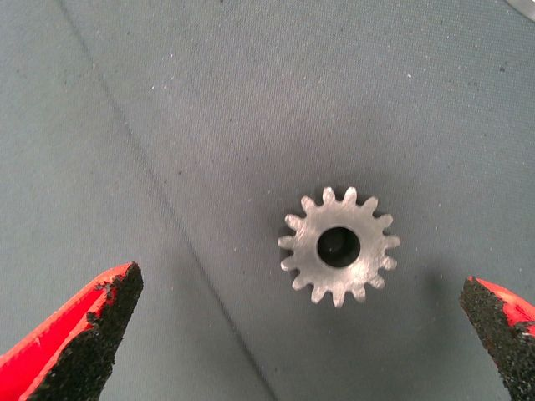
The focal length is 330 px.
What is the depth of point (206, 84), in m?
0.128
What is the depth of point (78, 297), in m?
0.075
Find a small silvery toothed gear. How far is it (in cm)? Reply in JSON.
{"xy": [338, 244], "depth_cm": 12.5}
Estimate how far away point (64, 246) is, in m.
0.134
